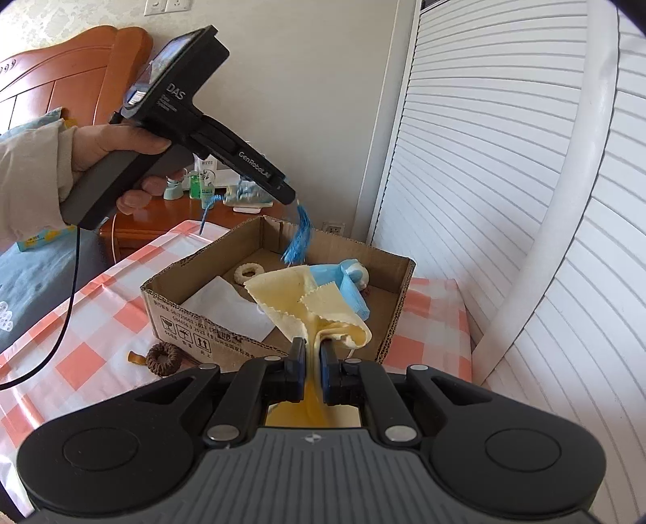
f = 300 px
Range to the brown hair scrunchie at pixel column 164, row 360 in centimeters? Around 29.6 cm.
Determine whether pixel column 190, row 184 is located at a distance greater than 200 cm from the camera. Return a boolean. false
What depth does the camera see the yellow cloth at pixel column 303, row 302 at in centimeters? That's 14.9 cm.
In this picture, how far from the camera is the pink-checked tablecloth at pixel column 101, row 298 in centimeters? Close to 36.2 cm.
